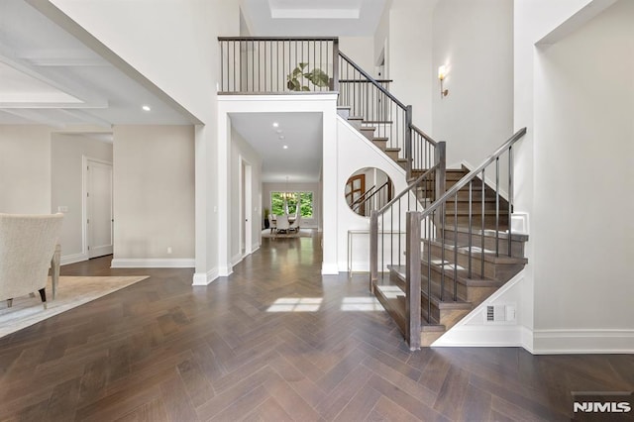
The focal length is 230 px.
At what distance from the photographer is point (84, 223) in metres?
5.05

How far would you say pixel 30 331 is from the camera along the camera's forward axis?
81.7 inches

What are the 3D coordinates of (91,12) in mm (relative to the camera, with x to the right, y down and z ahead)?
(-1512, -1332, 1528)

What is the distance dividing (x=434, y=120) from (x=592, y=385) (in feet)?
16.5

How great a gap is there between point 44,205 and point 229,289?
456cm

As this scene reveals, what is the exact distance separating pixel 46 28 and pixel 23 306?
2.88 metres

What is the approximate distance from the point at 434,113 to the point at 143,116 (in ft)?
19.2

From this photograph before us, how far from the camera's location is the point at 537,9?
175 centimetres

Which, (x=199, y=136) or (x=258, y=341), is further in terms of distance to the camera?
(x=199, y=136)

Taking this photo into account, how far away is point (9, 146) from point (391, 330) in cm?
752

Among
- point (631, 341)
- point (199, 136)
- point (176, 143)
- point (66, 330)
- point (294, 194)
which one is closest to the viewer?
point (631, 341)

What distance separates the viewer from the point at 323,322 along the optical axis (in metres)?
2.24

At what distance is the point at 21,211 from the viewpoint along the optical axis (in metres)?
4.46

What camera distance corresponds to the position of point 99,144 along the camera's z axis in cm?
539

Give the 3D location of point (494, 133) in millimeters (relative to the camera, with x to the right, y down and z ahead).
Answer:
(2671, -1168, 3422)

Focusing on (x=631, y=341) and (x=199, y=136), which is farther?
(x=199, y=136)

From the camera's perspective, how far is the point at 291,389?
1.40 metres

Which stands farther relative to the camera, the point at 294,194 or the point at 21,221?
the point at 294,194

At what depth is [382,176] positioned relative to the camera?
6.08m

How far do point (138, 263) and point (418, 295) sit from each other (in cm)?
505

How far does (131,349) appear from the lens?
182cm

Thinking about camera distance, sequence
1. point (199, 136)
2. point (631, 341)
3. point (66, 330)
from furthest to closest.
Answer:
1. point (199, 136)
2. point (66, 330)
3. point (631, 341)

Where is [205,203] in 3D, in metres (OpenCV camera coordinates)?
(-1.69, -0.11, 3.45)
